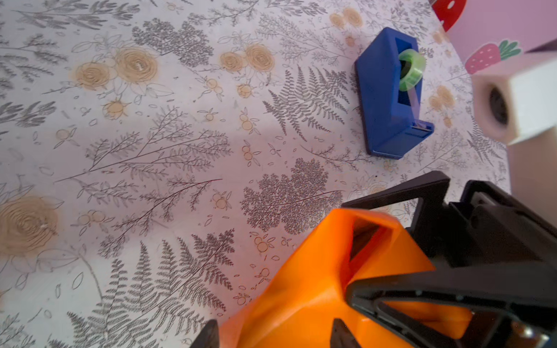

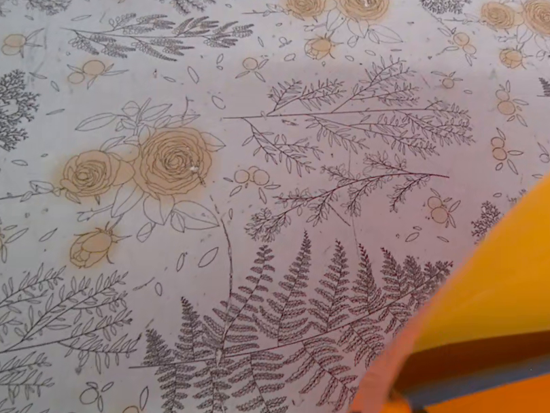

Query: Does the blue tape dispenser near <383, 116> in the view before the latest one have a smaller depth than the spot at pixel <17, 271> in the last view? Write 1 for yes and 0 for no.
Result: 0
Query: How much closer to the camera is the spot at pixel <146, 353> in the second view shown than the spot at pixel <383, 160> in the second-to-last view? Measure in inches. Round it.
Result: 5 inches
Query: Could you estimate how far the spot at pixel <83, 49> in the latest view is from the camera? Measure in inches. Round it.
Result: Around 12 inches
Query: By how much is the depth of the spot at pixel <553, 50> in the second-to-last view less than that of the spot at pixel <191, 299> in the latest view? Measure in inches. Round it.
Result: 6 inches
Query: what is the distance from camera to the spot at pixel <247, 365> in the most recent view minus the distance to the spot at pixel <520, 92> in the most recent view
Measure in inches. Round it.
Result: Around -2 inches
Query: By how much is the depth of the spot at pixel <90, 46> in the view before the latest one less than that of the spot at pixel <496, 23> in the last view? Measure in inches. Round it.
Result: 2 inches
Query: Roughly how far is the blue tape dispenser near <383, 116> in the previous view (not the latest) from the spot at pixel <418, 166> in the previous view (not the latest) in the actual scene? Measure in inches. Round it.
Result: Around 4 inches
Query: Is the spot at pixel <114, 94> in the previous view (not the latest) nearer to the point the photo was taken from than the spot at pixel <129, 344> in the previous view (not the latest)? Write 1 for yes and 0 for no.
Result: 0
